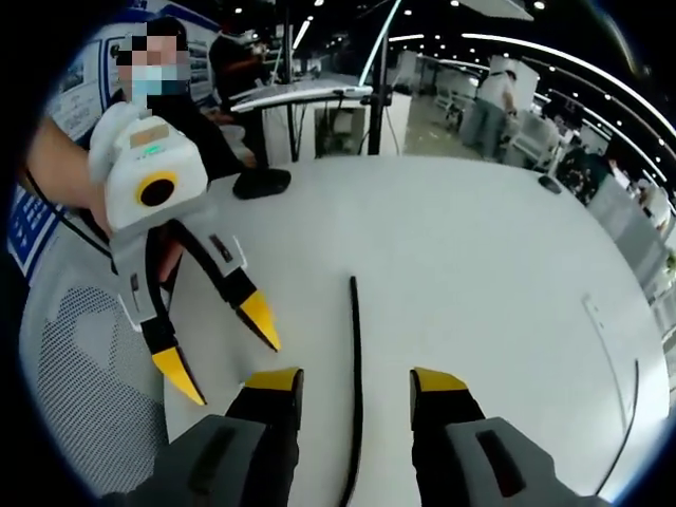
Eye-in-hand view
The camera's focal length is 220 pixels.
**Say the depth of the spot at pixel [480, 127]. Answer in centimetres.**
236.9 centimetres.

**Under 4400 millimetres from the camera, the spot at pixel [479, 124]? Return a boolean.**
True

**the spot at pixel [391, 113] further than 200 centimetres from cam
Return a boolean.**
False

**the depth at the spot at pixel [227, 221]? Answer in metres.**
0.290 metres.

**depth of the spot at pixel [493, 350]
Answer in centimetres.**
18.0 centimetres.

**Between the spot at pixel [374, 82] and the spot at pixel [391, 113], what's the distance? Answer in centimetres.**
128.9 centimetres.

